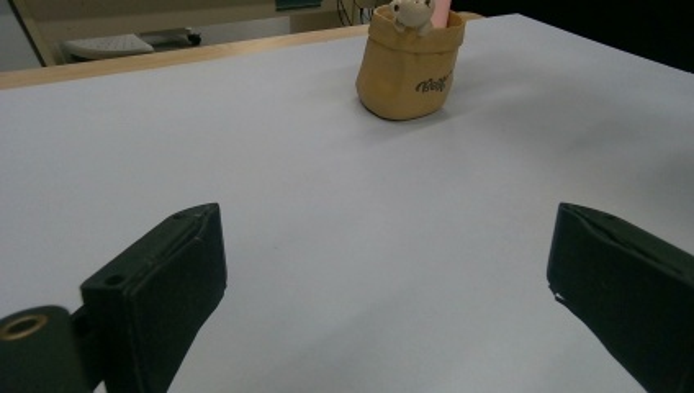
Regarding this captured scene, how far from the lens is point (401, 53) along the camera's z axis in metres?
0.273

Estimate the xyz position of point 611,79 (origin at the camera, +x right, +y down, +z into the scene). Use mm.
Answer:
(320, -143, 428)

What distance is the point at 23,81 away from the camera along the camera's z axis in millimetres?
350

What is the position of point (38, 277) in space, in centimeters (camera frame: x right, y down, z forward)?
(-15.0, 3.9, 17.1)

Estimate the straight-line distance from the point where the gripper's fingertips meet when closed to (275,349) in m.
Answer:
0.083

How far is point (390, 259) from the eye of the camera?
0.197 m

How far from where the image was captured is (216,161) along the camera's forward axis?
25.0 cm

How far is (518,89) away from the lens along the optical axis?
0.383 meters

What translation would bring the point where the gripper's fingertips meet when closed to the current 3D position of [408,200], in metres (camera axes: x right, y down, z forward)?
(0.030, -0.005, 0.121)

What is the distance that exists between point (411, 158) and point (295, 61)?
19.9cm

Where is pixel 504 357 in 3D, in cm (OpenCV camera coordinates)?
(7.1, 7.3, 16.0)

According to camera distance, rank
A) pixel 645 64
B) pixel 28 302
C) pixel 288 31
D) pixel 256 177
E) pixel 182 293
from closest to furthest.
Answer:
1. pixel 182 293
2. pixel 28 302
3. pixel 256 177
4. pixel 645 64
5. pixel 288 31

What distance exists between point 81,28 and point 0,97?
3.632 feet

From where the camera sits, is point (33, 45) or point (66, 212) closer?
point (66, 212)

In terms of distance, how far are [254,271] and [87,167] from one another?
14.6cm

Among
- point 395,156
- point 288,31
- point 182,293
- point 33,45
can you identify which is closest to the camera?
point 182,293

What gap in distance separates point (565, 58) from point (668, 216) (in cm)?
31.1

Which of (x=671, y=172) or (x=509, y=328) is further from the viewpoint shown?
(x=671, y=172)

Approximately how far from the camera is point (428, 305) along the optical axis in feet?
0.582

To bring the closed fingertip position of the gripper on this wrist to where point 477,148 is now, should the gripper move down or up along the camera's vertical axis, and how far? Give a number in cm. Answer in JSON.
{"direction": "up", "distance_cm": 4.7}

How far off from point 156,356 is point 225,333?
10.4 cm

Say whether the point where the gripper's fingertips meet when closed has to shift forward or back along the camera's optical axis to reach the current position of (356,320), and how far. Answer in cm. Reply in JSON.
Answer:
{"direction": "forward", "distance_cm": 5.5}

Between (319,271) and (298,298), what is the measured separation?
0.064ft

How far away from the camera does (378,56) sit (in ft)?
0.940

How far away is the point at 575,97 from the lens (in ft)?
1.248

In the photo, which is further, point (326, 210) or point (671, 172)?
point (671, 172)

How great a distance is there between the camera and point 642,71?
0.455m
